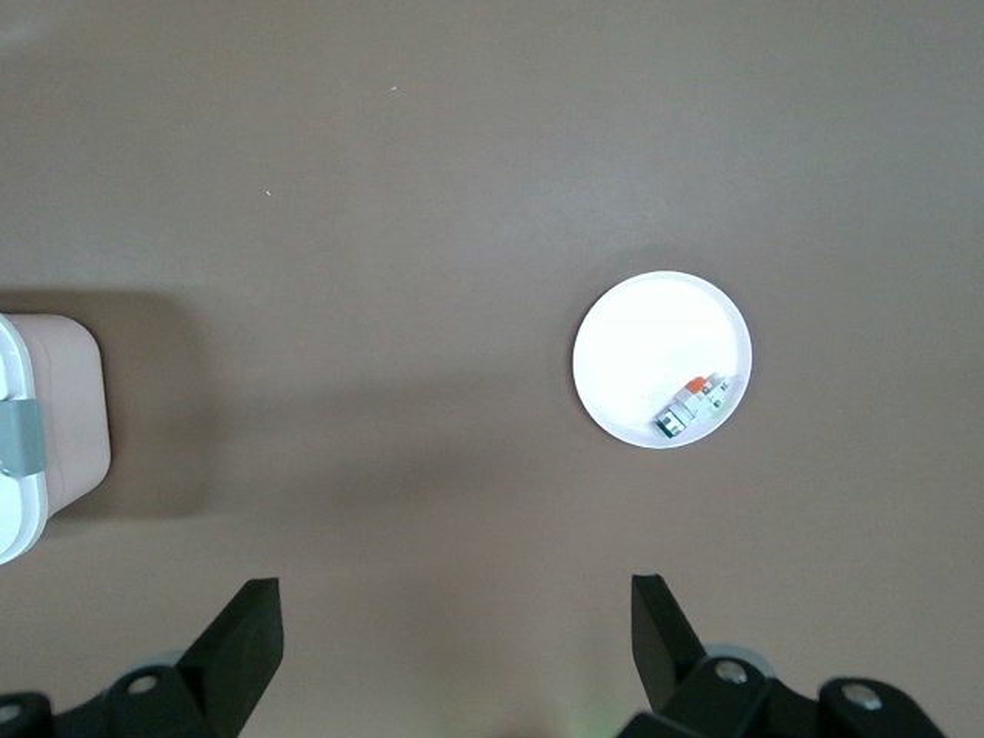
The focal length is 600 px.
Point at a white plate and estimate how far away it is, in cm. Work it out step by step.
Pixel: (664, 329)
Edges: (572, 360), (751, 360)
Size in the image = 751 - 572 = 179 px
Real size ≈ 18.6 cm
Depth = focal length × real size / size in the image = 600 × 18.6 / 179 = 62.3 cm
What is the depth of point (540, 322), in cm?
62.9
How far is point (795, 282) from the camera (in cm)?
61.7
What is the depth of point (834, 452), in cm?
64.2
